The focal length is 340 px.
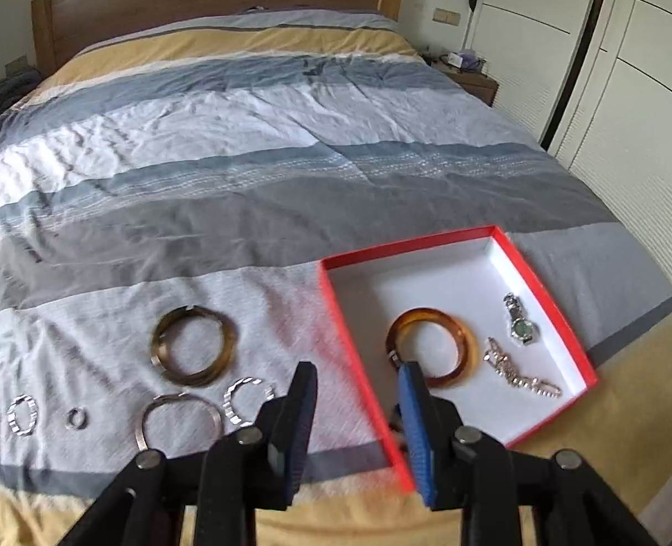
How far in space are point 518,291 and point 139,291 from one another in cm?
39.2

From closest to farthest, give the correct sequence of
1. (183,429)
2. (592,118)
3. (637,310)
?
(183,429) < (637,310) < (592,118)

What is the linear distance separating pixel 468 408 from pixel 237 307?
0.733 feet

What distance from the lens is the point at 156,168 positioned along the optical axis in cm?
45.7

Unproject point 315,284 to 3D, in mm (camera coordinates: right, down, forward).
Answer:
(-20, 11, 329)

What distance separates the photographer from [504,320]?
0.315m

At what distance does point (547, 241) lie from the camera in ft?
1.330

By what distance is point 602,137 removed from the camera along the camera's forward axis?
96.2 centimetres

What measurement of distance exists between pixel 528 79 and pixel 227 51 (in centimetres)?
133.5

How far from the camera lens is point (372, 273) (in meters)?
0.334

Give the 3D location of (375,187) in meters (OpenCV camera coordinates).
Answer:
(0.053, -0.115, 0.447)

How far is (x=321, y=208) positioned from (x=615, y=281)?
431 mm

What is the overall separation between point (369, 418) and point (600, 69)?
1.507m

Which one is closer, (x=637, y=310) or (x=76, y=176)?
(x=637, y=310)

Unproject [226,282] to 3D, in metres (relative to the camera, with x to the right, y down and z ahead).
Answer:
(-0.106, 0.008, 0.318)

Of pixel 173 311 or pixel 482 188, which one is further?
pixel 482 188

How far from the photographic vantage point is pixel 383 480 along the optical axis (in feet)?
0.707

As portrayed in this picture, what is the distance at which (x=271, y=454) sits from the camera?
7.4 cm

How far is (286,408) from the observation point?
9.1 centimetres

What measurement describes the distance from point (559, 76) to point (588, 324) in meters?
1.373

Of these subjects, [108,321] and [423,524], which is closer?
[423,524]

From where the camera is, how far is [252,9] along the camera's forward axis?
1164 mm

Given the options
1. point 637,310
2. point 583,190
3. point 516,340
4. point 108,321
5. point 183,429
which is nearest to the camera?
point 183,429
